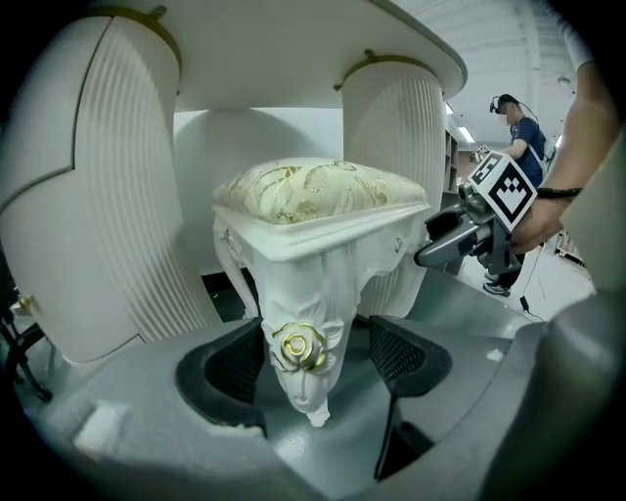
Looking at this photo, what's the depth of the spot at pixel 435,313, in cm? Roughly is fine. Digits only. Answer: 44
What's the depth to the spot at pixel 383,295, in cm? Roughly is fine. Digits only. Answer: 39
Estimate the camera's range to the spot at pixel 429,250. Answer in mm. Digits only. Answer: 176
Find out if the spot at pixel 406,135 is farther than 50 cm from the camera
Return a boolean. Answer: False
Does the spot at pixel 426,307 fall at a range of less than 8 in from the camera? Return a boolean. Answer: False
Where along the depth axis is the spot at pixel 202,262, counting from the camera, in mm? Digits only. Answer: 549
